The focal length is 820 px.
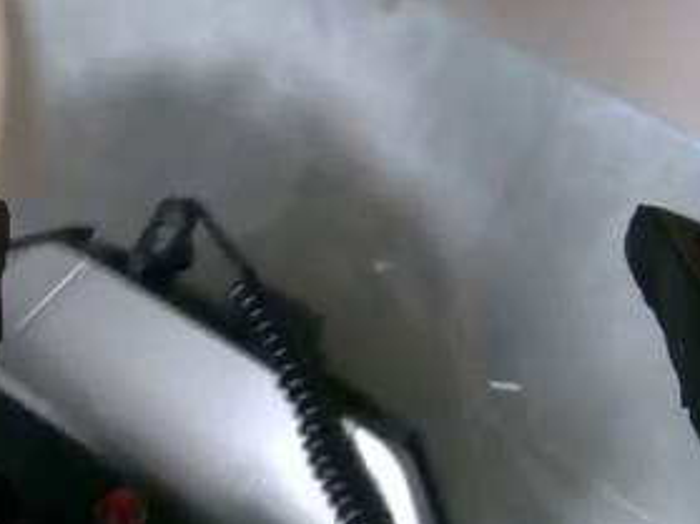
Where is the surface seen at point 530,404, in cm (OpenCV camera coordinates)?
(13.5, 10.8, 64.6)

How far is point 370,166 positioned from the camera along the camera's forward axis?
65.4 cm

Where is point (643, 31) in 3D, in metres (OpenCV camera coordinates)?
(0.166, -0.133, 0.490)

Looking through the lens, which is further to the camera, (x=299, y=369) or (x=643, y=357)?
(x=643, y=357)

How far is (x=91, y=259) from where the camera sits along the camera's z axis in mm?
456

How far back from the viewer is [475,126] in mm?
642

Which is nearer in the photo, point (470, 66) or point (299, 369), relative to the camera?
point (299, 369)

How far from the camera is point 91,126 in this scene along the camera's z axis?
2.250 ft

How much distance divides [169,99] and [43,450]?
318mm

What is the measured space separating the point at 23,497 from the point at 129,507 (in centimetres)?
8.8

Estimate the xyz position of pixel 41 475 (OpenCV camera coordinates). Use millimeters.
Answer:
(-186, 129, 483)

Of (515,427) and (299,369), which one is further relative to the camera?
(515,427)

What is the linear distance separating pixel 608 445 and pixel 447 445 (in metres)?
0.117

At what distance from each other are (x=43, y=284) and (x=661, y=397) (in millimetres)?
446

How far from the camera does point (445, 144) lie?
64.5cm

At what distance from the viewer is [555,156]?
636 millimetres

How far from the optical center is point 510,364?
2.124 ft

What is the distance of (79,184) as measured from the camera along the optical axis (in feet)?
2.270

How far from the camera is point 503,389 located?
649mm

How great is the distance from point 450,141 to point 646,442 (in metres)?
0.265

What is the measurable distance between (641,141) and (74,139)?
0.453 meters
